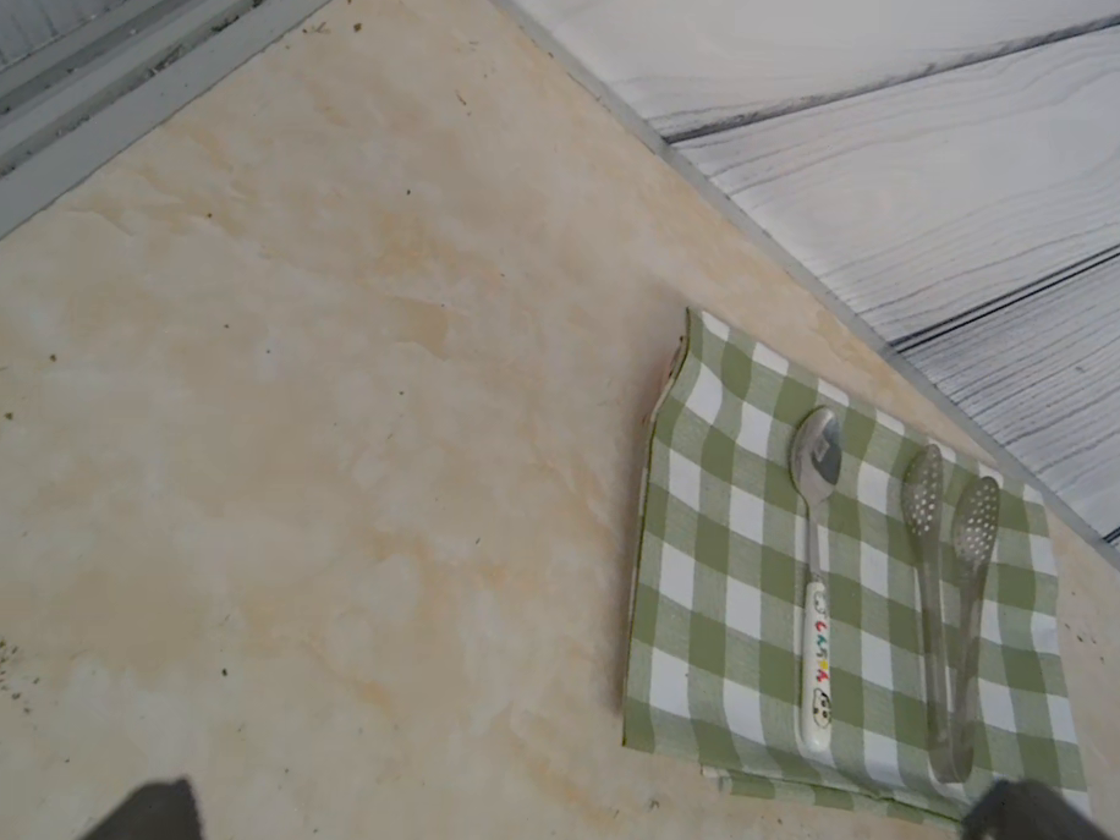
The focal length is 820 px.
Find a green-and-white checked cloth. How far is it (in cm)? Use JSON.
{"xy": [723, 533], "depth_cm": 43.5}
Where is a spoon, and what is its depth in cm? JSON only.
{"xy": [821, 432], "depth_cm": 49.1}
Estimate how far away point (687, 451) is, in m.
0.442
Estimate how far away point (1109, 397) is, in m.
0.553
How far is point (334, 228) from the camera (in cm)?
41.2
